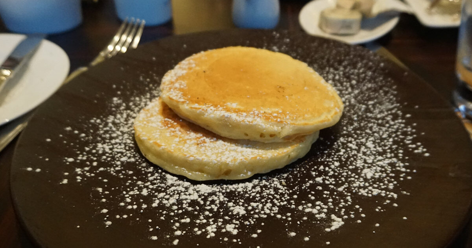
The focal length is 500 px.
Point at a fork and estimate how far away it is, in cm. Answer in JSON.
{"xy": [116, 44], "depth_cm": 43.2}
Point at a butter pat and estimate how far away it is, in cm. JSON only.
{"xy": [340, 21], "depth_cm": 44.2}
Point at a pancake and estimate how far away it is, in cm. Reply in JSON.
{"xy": [207, 147], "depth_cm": 29.0}
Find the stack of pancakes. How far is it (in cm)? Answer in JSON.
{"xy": [236, 115], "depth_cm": 28.3}
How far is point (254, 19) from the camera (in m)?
0.45
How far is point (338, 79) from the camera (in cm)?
35.8
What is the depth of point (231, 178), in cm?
28.4
